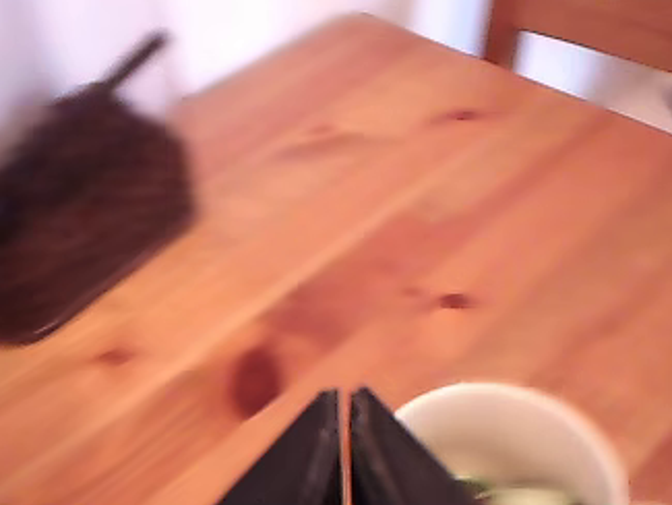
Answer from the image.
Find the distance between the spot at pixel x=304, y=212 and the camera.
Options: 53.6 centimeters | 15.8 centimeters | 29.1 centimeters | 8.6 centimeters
53.6 centimeters
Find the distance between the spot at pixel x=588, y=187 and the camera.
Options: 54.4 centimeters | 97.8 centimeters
54.4 centimeters
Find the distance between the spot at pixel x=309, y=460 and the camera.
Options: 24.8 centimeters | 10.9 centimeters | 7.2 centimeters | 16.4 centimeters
10.9 centimeters
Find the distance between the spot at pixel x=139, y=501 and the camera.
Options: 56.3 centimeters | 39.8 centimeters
39.8 centimeters
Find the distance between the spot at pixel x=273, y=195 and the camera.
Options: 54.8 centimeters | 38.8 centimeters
54.8 centimeters
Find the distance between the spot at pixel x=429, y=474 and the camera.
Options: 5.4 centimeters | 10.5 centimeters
10.5 centimeters
